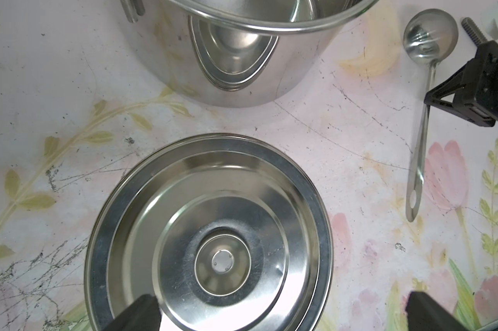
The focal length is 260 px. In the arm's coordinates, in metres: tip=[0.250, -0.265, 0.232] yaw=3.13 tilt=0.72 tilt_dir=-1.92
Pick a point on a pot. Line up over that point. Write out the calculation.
Pot: at (156, 68)
Spot straight below the gripper: (232, 249)
Offset right in the image ≈ -0.085 m
Offset up in the image ≈ 0.172 m
Image right, in the arm's axes = (cos(yaw), sin(yaw)) = (cos(3.13), sin(3.13)) = (-1.000, 0.012)
Image up, in the arm's axes = (-sin(yaw), cos(yaw)) = (-0.012, -1.000)
Move = offset right * image right + offset up * image up = -0.085 * (-1.000, 0.012) + 0.172 * (-0.012, -1.000) = (0.083, -0.173) m
Target = tip + move = (0.250, -0.265) + (0.083, -0.173) = (0.333, -0.438) m
Distance to move = sqrt(0.083^2 + (-0.173)^2) = 0.192 m
Already lined up (within 0.02 m)? 0.192 >= 0.02, so no
